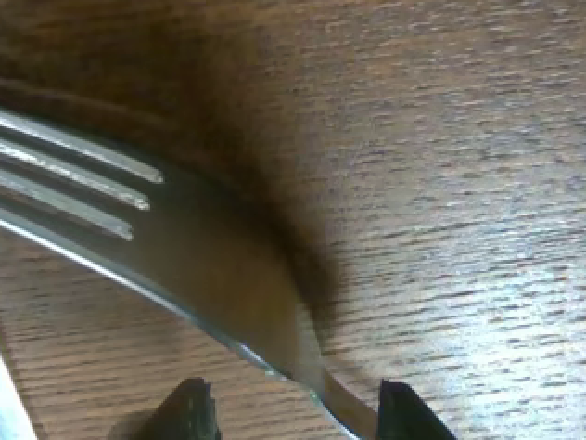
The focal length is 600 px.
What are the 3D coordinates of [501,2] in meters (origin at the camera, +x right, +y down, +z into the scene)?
(0.030, -0.031, 0.085)

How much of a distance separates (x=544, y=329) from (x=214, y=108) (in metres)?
0.07

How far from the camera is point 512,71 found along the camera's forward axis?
9.0 cm

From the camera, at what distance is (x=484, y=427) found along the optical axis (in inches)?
4.80

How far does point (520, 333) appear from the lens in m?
0.11

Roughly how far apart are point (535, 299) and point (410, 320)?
2.3 cm

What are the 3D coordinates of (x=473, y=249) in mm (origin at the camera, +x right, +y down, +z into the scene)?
(31, 5, 103)

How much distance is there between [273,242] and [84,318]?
0.118 ft

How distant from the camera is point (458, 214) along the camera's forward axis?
0.10 meters

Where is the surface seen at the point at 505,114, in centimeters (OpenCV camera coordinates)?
(3.3, -1.6, 9.3)

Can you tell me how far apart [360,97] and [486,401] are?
0.219 feet

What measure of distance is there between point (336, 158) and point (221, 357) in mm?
43

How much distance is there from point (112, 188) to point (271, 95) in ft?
0.09

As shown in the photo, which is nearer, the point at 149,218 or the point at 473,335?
the point at 149,218

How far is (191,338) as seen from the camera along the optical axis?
0.11 m

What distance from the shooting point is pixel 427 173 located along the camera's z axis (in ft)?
0.32

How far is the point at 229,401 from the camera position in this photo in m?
0.12

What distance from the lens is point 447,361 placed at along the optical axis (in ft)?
0.37

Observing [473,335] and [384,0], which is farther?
[473,335]

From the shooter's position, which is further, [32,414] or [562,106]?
[32,414]

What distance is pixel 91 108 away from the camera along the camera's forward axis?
3.48 inches
